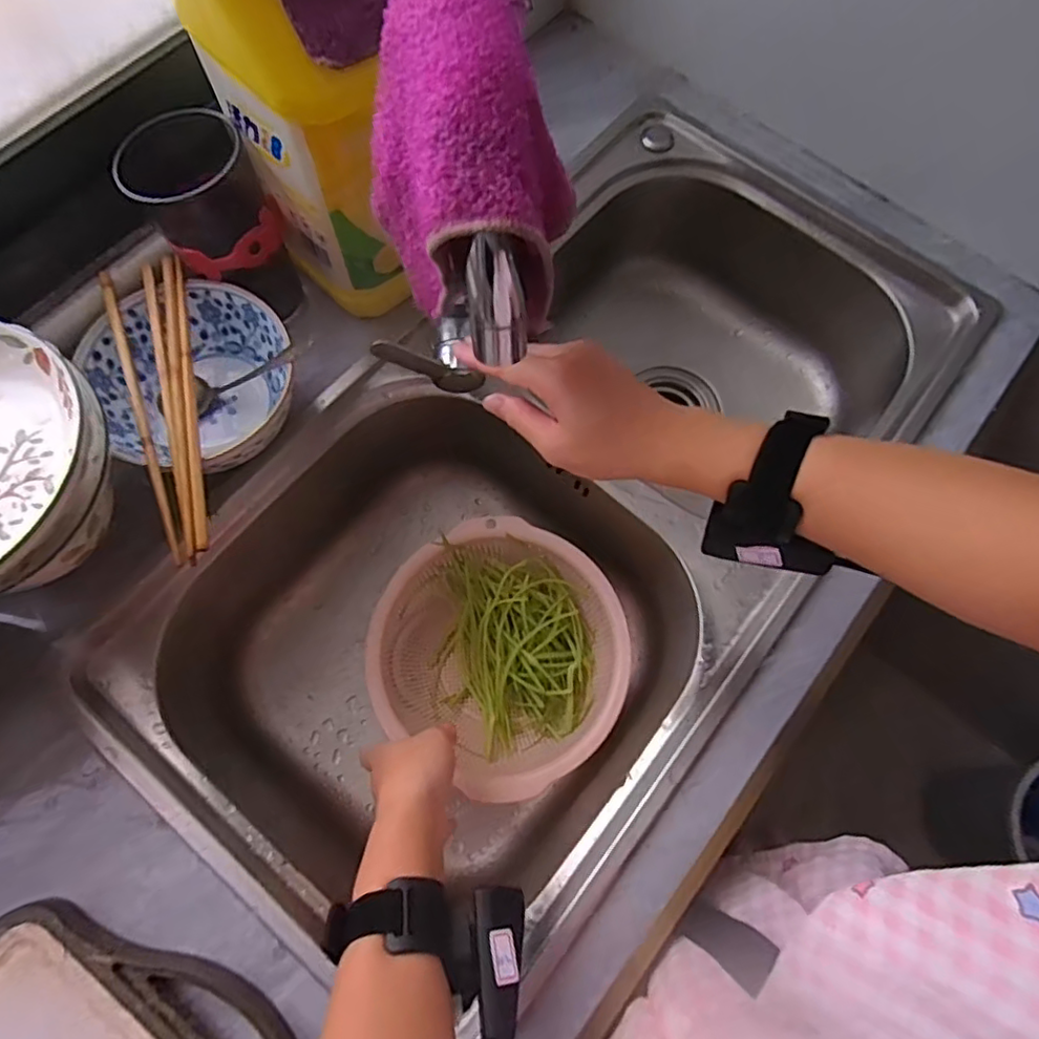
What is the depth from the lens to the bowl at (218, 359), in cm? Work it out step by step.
Edge pixels: (77, 366), (292, 366)
Actual span across the view ≈ 16.1 cm
Apparent span = 292 − 77 = 215 px
Focal length ≈ 640 px
Depth = focal length × actual span / apparent span = 640 × 16.1 / 215 = 47.9 cm
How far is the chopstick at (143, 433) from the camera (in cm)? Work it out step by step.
Edge pixels: (102, 273), (180, 564)
Actual span across the view ≈ 20.4 cm
Apparent span = √((180 − 102)² + (564 − 273)²) = 301 px
Depth = focal length × actual span / apparent span = 640 × 20.4 / 301 = 43.4 cm
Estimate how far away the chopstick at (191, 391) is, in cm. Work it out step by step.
Edge pixels: (176, 259), (200, 553)
Actual span across the view ≈ 20.2 cm
Apparent span = √((200 − 176)² + (553 − 259)²) = 295 px
Depth = focal length × actual span / apparent span = 640 × 20.2 / 295 = 43.8 cm
